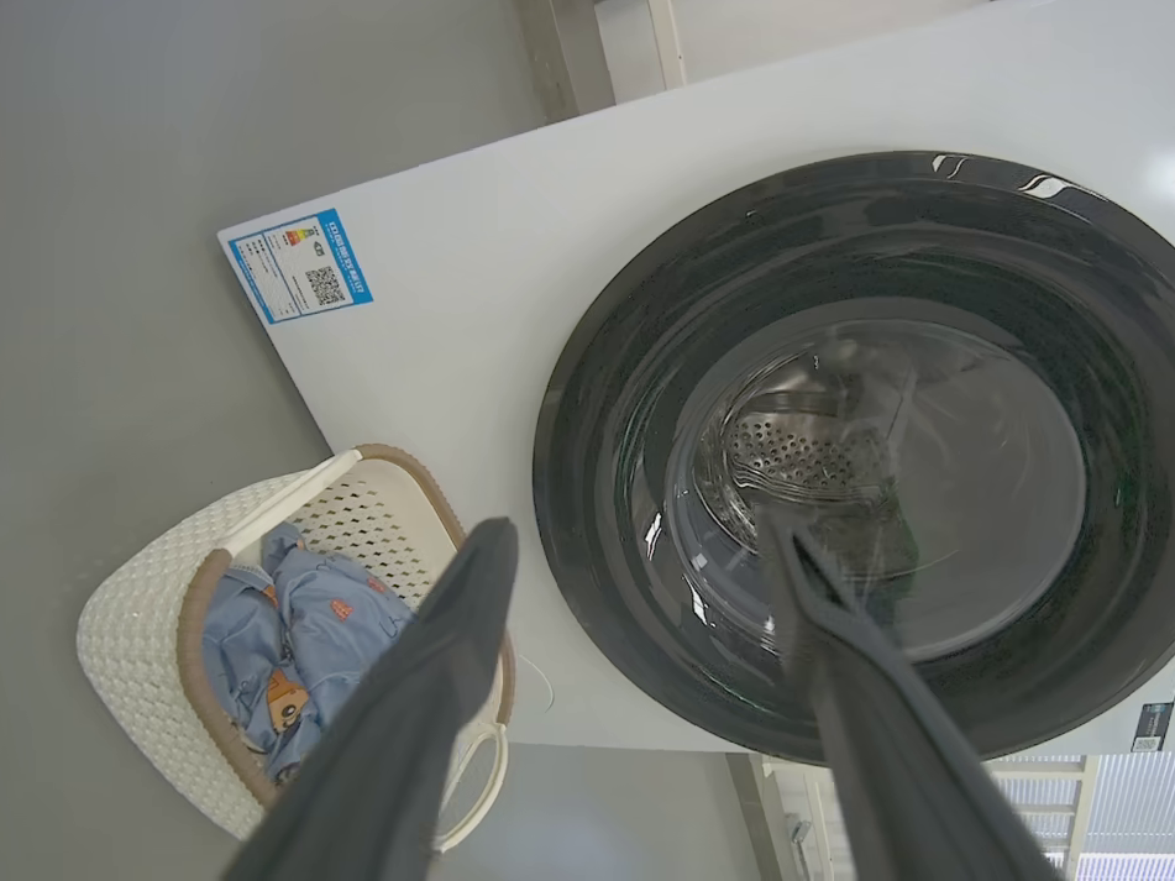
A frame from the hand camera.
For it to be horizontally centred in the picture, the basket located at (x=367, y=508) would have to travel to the right.
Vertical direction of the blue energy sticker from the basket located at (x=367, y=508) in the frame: up
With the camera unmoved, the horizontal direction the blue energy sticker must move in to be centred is right.
